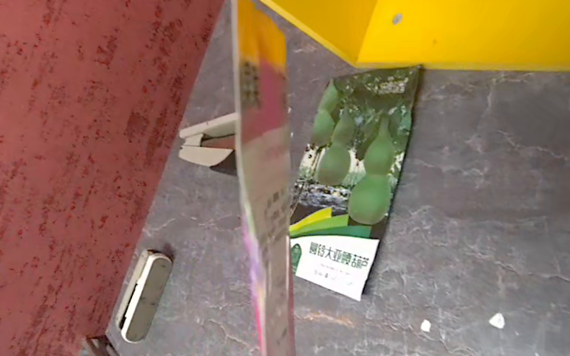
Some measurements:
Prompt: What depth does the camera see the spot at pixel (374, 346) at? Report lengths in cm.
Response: 35.7

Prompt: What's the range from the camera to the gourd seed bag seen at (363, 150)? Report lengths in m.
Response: 0.420

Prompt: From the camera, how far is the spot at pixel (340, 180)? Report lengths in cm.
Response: 43.1

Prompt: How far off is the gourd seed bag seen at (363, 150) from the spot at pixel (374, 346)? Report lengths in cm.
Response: 14.9

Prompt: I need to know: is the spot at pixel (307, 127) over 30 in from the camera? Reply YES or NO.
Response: NO.

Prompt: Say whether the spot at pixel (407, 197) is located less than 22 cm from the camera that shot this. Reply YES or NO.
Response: NO.

